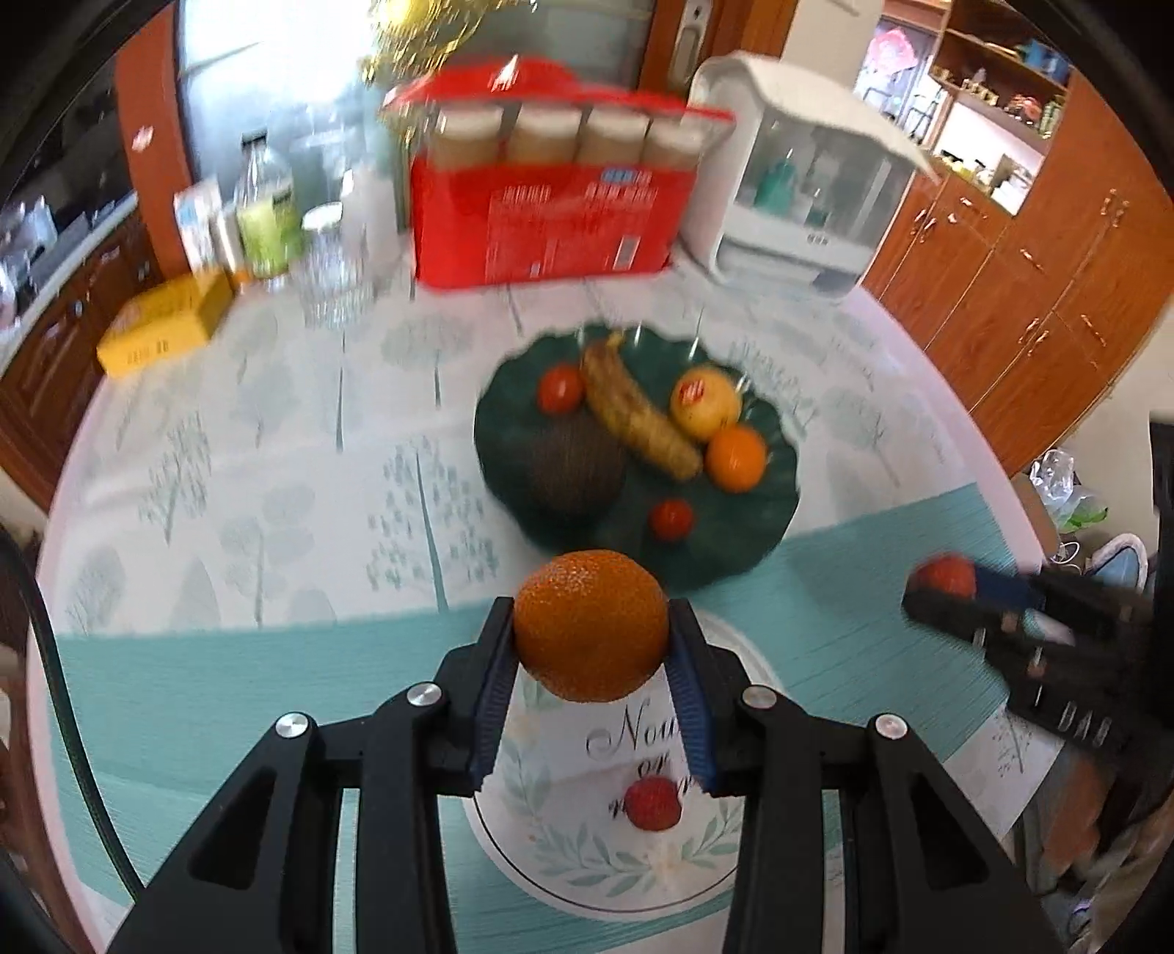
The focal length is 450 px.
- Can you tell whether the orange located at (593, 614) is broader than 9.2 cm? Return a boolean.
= false
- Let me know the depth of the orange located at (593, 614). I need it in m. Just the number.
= 0.101
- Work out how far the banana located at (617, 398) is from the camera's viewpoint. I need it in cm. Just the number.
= 31.0
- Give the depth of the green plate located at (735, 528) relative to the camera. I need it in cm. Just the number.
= 30.4
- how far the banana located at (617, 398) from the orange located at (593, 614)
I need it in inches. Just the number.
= 9.1
